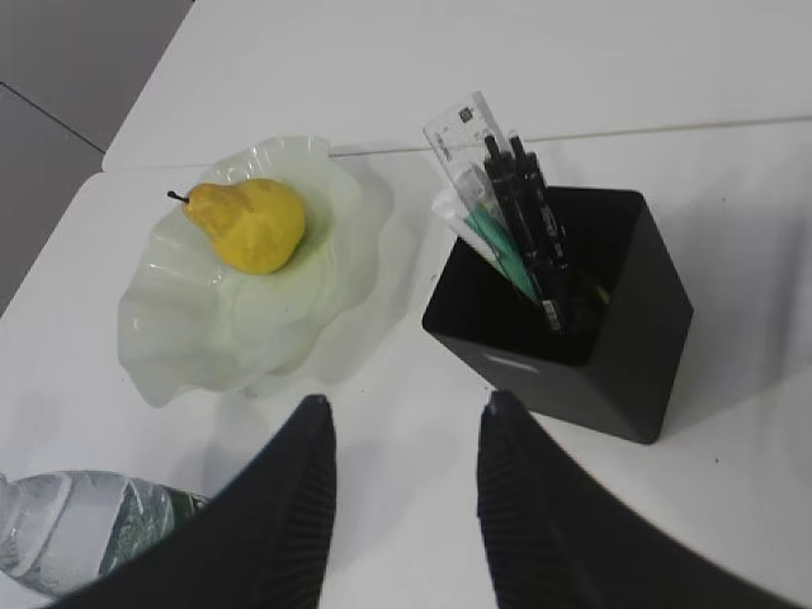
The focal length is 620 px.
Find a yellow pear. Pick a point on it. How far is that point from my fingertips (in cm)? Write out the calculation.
Where the fingertips would meet: at (402, 411), depth ≈ 12.1 cm
Yellow pear: at (251, 218), depth ≈ 44.5 cm
Forward = object depth − fingertip depth = 44.5 − 12.1 = 32.4 cm
Right of the fingertips ≈ -11.1 cm
Down from the fingertips ≈ -7.0 cm
Distance = √(forward² + right² + down²) = √(32.4² + (-11.1)² + (-7.0)²) = 35.0 cm
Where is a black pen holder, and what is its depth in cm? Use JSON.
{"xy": [604, 379], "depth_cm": 22.1}
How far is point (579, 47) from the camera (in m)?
0.429
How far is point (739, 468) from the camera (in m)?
0.260
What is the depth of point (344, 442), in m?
0.378
